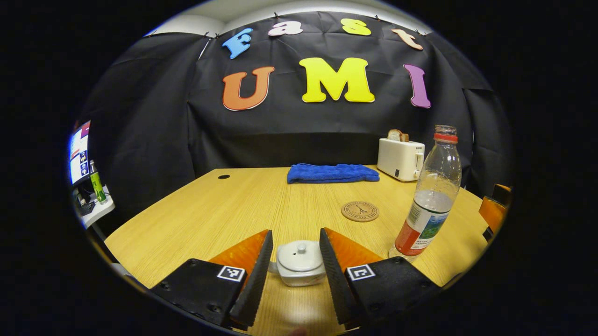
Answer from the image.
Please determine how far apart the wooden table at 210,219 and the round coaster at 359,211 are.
about 0.337 m
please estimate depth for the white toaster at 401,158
about 0.427 m
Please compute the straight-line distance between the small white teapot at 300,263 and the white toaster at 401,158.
about 0.497 m
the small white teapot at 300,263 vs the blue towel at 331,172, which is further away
the blue towel
